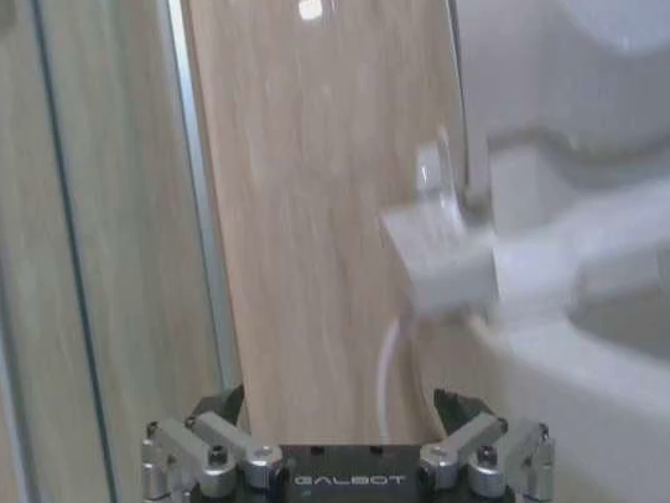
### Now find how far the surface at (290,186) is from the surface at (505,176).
45.0cm.

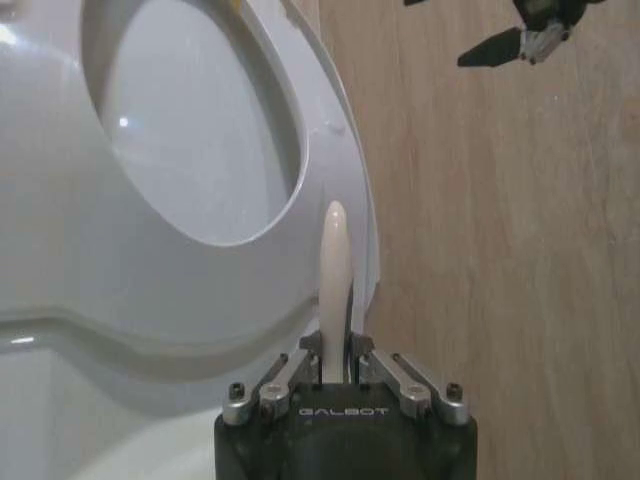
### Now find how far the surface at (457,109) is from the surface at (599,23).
23.1cm.

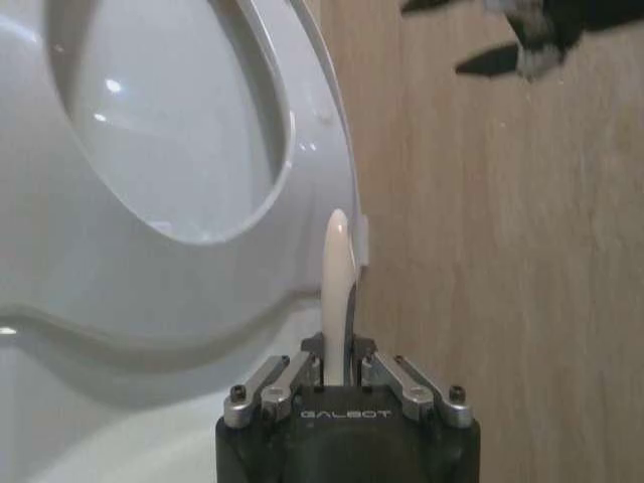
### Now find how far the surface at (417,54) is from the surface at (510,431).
59.3cm.

